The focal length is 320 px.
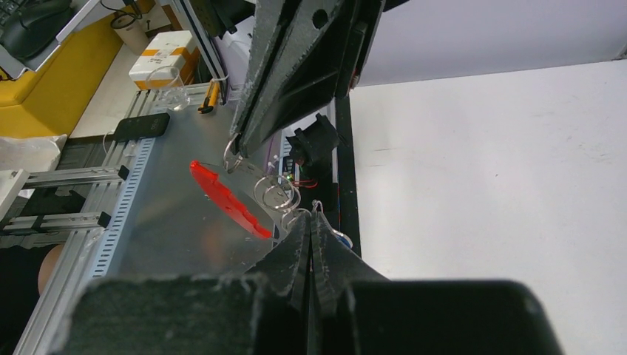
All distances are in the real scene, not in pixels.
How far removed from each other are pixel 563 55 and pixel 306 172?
0.696 meters

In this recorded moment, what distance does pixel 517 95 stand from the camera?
0.717 meters

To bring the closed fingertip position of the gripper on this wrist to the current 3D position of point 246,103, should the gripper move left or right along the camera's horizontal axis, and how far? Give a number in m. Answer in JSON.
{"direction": "left", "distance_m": 0.035}

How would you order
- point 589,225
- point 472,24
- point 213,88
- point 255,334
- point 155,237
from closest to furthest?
point 255,334
point 589,225
point 155,237
point 472,24
point 213,88

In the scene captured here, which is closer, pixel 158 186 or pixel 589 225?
pixel 589 225

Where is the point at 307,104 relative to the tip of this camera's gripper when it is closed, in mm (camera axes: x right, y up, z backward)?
(-3, 66, -56)

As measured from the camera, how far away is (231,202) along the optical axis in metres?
0.213

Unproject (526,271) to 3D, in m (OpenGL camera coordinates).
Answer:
(0.344, -0.147, -0.513)

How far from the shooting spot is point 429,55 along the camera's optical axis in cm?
77.1

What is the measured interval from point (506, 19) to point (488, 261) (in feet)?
1.765

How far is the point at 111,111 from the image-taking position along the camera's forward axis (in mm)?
2115

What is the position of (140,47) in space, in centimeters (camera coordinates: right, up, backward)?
(-134.6, 102.8, -245.6)

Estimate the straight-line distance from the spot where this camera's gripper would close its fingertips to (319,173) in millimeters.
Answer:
525

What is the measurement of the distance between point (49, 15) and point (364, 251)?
582 millimetres

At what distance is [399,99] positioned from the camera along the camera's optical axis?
761 mm

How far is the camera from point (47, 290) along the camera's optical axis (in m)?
0.621

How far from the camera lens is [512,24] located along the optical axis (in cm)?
70.9

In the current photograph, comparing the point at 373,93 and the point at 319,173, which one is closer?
the point at 319,173

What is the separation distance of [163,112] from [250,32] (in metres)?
0.457

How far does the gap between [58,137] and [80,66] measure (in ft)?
1.744

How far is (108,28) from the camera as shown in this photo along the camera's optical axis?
2.402 metres

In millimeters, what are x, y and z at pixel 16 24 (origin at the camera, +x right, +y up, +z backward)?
(-390, 205, -416)

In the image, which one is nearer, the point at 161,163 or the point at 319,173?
the point at 319,173

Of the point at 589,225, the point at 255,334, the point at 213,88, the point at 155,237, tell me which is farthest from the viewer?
the point at 213,88

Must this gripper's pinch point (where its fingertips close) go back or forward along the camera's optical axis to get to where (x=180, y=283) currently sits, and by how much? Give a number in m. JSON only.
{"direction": "back", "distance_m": 0.117}

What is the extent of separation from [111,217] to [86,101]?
1.962 meters

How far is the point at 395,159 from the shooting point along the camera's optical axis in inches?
26.36
